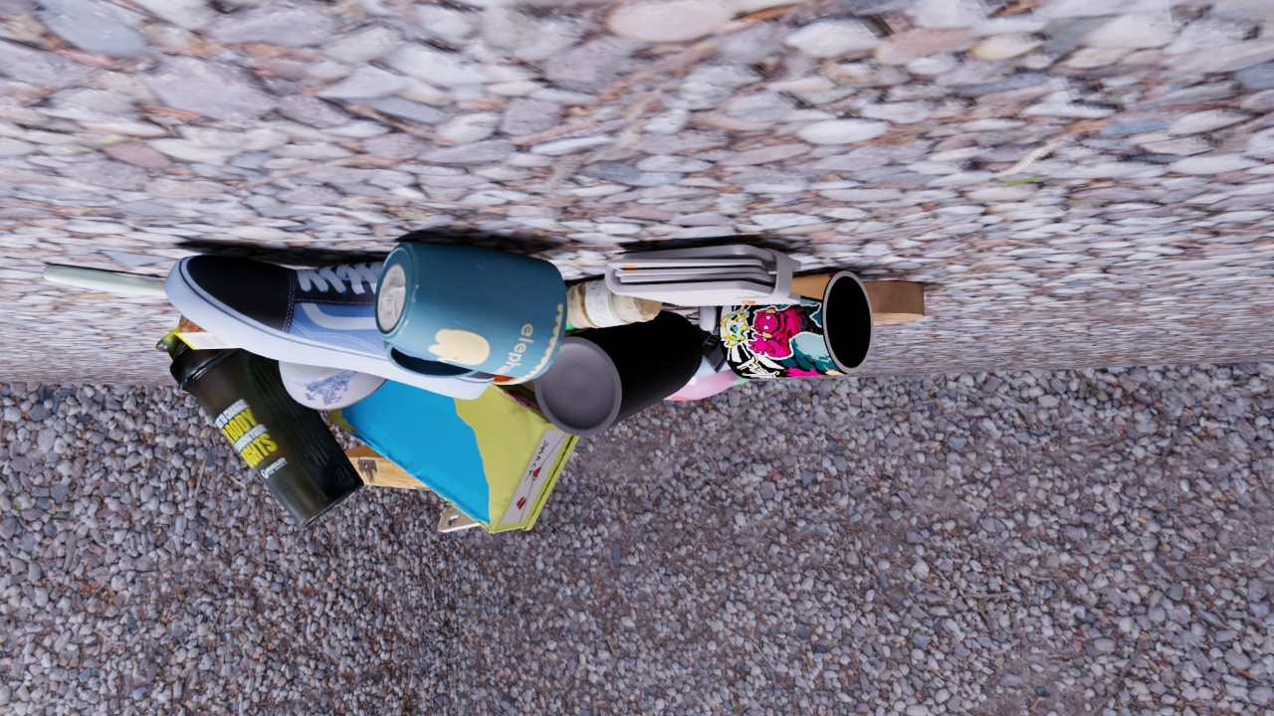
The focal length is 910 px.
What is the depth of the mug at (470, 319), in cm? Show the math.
Edge pixels: (376, 288), (565, 330)
Actual span across the view ≈ 12.7 cm
Span in pixels = √((565 − 376)² + (330 − 288)²) = 194 px
Distance = focal length × actual span / span in pixels = 910 × 12.7 / 194 = 59.6 cm
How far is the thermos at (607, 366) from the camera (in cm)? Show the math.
Edge pixels: (538, 405), (697, 327)
Actual span across the view ≈ 16.4 cm
Span in pixels = √((697 − 538)² + (405 − 327)²) = 177 px
Distance = focal length × actual span / span in pixels = 910 × 16.4 / 177 = 84.3 cm
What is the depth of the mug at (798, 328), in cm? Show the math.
Edge pixels: (726, 358), (871, 313)
Actual span across the view ≈ 12.7 cm
Span in pixels = √((871 − 726)² + (358 − 313)²) = 152 px
Distance = focal length × actual span / span in pixels = 910 × 12.7 / 152 = 76.0 cm
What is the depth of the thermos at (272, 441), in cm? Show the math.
Edge pixels: (171, 333), (324, 513)
Actual span across the view ≈ 22.5 cm
Span in pixels = √((324 − 171)² + (513 − 333)²) = 236 px
Distance = focal length × actual span / span in pixels = 910 × 22.5 / 236 = 86.8 cm
